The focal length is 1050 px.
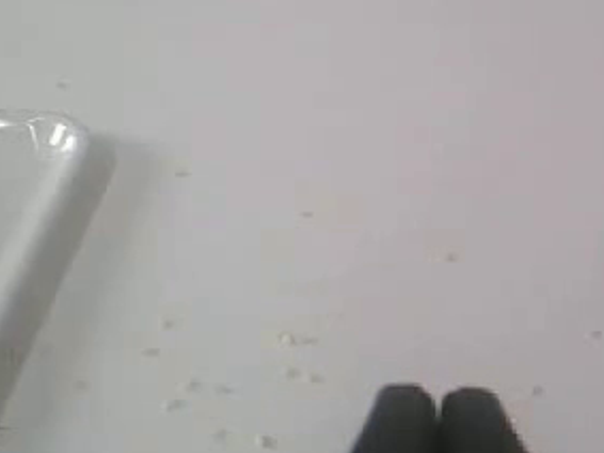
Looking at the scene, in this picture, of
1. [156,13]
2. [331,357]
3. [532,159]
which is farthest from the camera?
[156,13]

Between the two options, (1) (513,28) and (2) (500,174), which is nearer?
(2) (500,174)

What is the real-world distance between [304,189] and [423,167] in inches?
1.92

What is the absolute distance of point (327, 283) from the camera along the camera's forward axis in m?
0.363

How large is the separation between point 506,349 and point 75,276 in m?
0.149

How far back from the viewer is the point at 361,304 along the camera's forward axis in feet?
1.157

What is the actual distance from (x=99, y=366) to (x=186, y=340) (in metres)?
0.027

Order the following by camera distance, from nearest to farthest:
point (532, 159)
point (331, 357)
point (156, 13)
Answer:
point (331, 357) → point (532, 159) → point (156, 13)

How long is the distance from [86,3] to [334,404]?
310mm

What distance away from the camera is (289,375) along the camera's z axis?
0.330m

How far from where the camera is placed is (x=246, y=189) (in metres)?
0.411

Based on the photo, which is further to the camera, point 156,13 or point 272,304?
point 156,13

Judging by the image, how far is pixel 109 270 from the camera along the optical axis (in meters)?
0.375

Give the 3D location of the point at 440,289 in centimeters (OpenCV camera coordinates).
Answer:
(4.7, 2.2, 35.6)

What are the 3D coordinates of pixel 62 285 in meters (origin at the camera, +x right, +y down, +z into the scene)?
(-0.080, 0.019, 0.370)

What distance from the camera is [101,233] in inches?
15.44

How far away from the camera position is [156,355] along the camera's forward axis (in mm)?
339

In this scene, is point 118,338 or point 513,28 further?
point 513,28

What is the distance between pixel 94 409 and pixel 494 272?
137 millimetres

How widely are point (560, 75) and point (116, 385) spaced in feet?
0.821

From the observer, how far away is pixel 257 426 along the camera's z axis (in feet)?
1.026

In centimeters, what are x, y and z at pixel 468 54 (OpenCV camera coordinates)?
(7.8, -8.1, 49.0)

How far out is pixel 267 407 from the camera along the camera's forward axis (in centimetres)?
31.9
